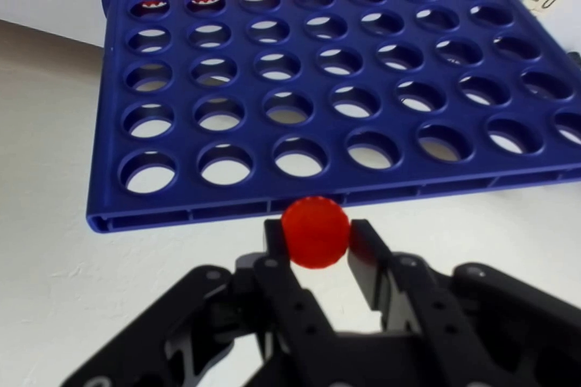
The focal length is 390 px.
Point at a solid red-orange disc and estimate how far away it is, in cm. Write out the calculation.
Position in the image: (316, 224)
Edges: (309, 196), (325, 267)
Size in the image = sqrt((325 - 309)**2 + (267 - 196)**2) = 73 px
Real size ~ 2.9 cm
Distance = focal length * real size / size in the image = 390 * 2.9 / 73 = 15.5 cm
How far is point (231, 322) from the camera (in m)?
0.119
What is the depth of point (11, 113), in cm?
34.9
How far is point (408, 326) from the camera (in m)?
0.101
